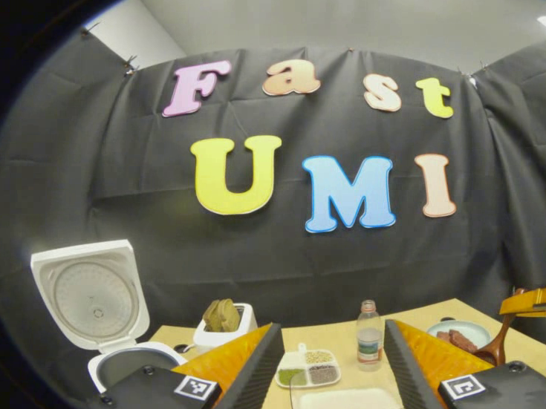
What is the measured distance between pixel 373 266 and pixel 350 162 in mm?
482

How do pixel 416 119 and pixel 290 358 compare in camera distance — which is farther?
pixel 416 119

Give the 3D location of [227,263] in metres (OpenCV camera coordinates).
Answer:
(-0.182, 0.248, 0.876)

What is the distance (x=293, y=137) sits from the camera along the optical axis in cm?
91.8

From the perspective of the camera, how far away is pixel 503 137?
676 mm

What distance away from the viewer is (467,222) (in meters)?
0.795

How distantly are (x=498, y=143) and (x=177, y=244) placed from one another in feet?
4.981

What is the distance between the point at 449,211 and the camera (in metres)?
0.807

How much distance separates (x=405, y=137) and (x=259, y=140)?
2.024 feet

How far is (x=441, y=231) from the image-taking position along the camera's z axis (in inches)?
31.65

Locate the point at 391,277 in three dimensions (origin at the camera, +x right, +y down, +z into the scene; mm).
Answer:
(468, 334, 820)

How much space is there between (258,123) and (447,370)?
3.284 ft

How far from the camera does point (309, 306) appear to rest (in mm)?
856

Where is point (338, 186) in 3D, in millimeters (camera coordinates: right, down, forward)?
(247, -80, 876)

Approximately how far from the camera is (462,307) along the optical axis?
627mm

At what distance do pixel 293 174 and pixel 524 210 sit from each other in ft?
3.294

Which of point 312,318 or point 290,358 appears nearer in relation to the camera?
point 290,358

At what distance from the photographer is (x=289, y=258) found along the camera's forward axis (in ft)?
2.855

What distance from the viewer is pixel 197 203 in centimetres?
89.7

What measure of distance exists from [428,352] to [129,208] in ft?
3.536

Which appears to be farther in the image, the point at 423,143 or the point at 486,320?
the point at 423,143
